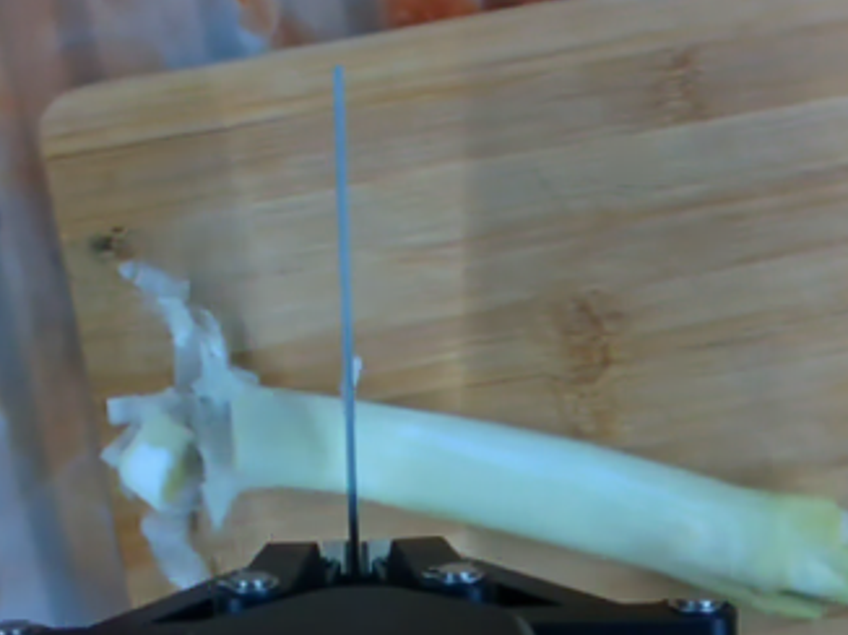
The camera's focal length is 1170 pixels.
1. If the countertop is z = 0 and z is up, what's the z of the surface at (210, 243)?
1.9cm.
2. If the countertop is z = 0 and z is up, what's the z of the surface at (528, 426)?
1.8cm.
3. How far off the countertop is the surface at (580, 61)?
1.7cm.
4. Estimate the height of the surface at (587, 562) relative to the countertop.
2.1cm.
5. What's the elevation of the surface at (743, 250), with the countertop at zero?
1.8cm.
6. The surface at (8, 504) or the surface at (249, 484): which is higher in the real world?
The surface at (249, 484).
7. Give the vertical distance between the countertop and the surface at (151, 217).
1.8cm.
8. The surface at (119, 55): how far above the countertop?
0.0cm.
